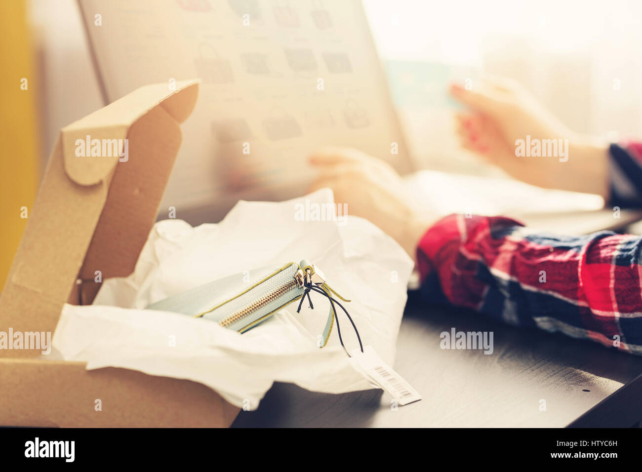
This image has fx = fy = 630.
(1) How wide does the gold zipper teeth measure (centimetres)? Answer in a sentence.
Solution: The gold zipper teeth is approximately 0.6 cm in width.
